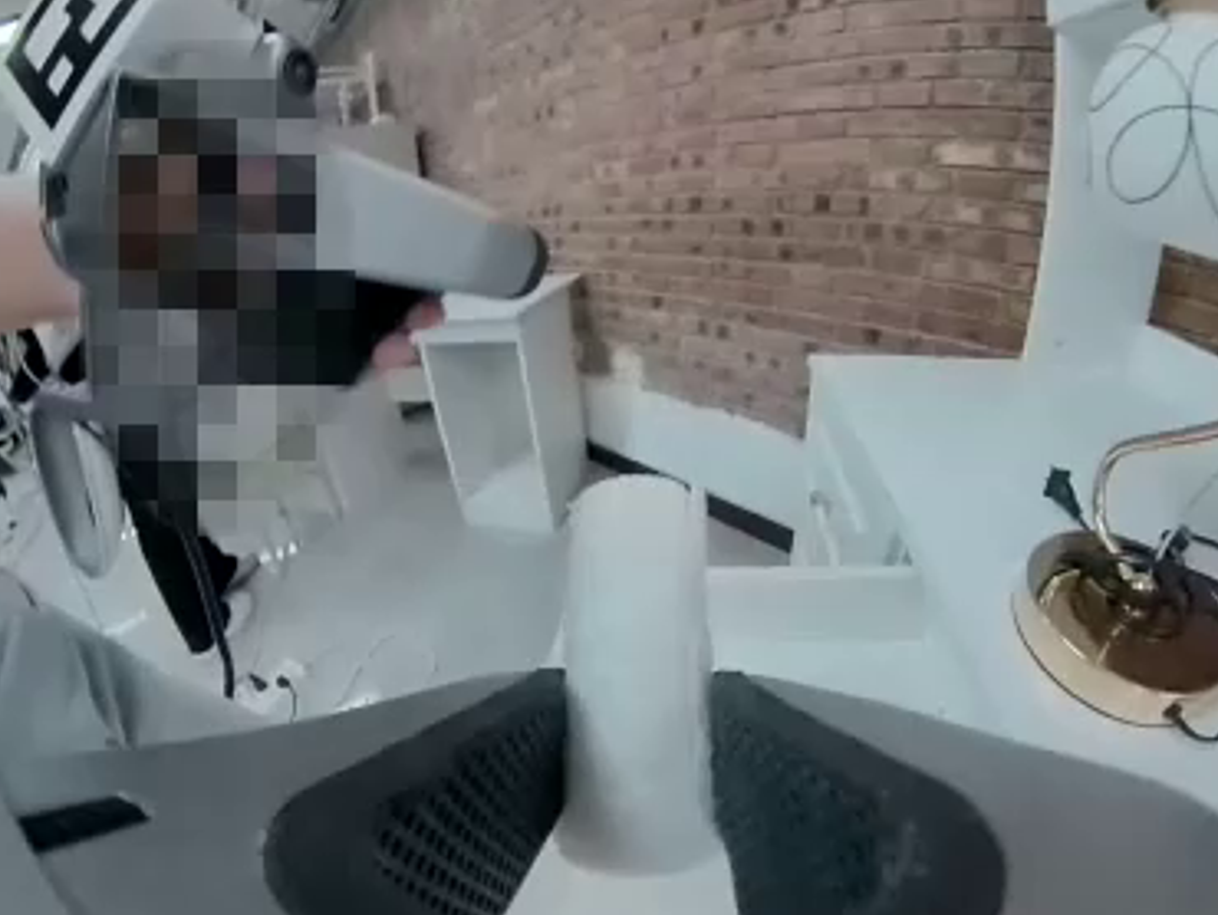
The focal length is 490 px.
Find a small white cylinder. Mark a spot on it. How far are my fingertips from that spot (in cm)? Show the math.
Where the fingertips would meet: pixel (607, 663), depth ≈ 10.7 cm
Small white cylinder: pixel (636, 561), depth ≈ 11.9 cm
Forward = object depth - fingertip depth = 11.9 - 10.7 = 1.2 cm
Right of the fingertips ≈ 0.7 cm
Down from the fingertips ≈ -2.1 cm
Distance = √(forward² + right² + down²) = √(1.2² + 0.7² + (-2.1)²) = 2.5 cm
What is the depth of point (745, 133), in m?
1.133
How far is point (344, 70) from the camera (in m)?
2.250
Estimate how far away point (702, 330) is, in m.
1.483
